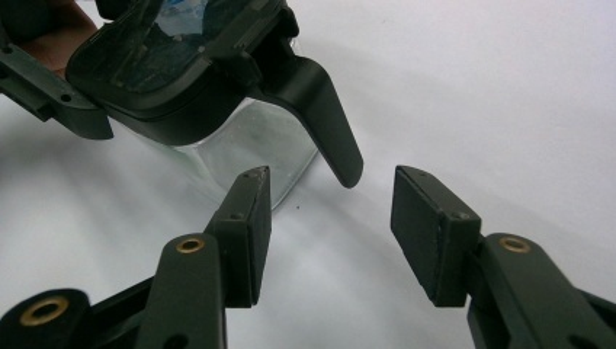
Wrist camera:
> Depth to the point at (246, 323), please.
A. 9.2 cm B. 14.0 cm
B
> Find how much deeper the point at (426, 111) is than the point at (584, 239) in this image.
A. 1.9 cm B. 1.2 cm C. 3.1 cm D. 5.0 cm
D
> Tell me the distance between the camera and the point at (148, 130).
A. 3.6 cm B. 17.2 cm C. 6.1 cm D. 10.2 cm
D
